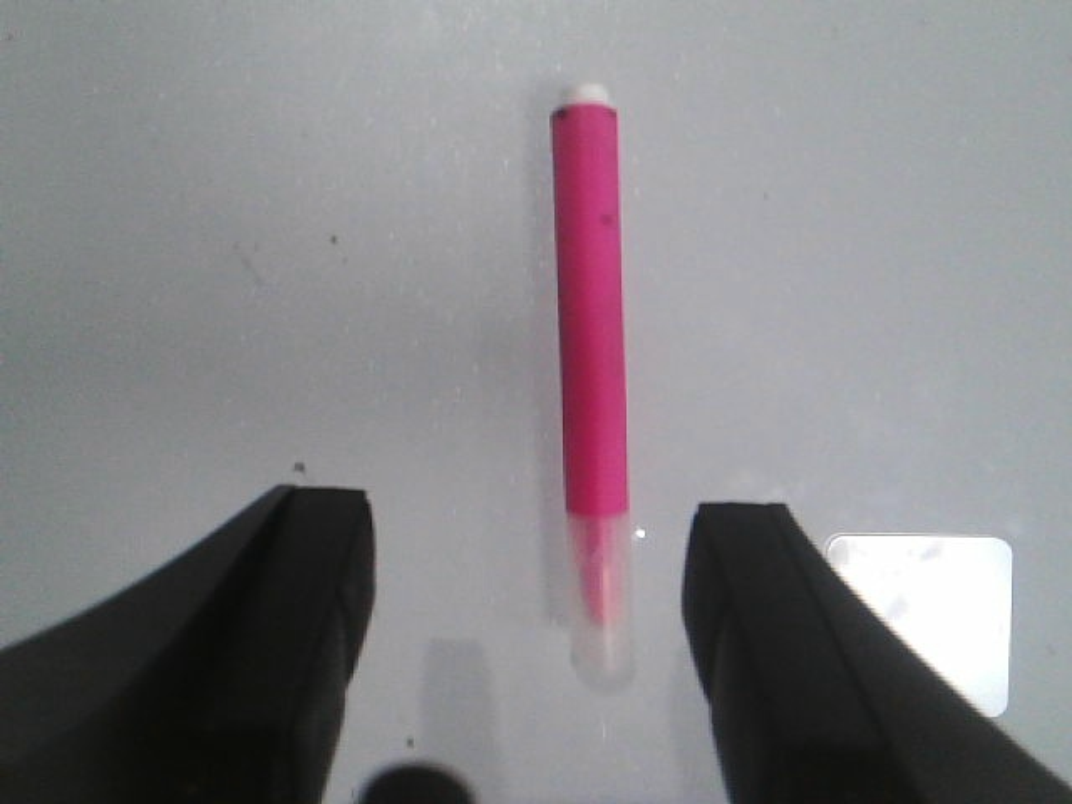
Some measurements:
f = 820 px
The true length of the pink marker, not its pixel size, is 14.7 cm.
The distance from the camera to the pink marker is 18.7 cm.
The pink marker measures 1.5 cm across.
